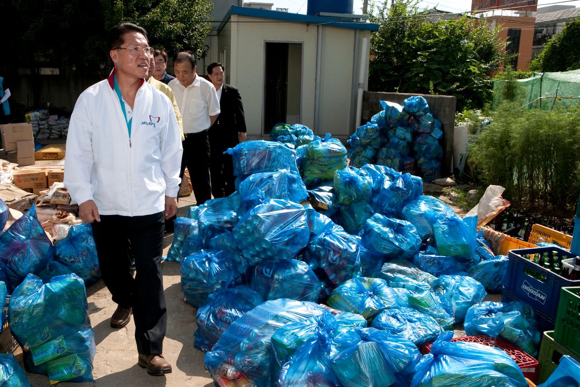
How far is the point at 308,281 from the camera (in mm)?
3170

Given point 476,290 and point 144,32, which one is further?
point 476,290

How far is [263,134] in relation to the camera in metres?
10.9

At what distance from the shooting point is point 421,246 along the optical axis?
4.26 meters

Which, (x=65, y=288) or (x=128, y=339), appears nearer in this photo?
(x=65, y=288)

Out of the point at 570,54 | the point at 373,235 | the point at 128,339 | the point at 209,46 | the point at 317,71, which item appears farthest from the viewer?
the point at 570,54

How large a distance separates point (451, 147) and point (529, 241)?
12.3 feet

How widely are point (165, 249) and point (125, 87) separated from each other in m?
2.30

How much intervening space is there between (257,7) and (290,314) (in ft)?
34.5

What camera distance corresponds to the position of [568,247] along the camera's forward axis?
4094 mm

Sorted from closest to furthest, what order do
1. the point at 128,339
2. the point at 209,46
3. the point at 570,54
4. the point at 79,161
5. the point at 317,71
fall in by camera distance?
1. the point at 79,161
2. the point at 128,339
3. the point at 317,71
4. the point at 209,46
5. the point at 570,54

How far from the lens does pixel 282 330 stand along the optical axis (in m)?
2.34

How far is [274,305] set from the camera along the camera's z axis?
103 inches

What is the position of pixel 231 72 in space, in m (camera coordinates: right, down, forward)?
(-1.27, -2.61, 10.21)

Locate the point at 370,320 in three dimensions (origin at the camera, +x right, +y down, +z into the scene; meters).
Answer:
(0.52, 0.82, 3.06)

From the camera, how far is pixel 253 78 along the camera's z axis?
10.3 metres

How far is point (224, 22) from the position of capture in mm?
11188

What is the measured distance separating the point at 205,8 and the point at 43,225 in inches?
411

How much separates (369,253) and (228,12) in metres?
8.00

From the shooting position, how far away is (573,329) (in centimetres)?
241

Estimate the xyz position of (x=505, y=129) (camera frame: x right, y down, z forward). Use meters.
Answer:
(2.75, -0.81, 6.00)

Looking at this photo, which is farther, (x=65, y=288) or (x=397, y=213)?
(x=397, y=213)

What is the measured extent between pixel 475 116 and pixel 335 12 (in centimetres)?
474
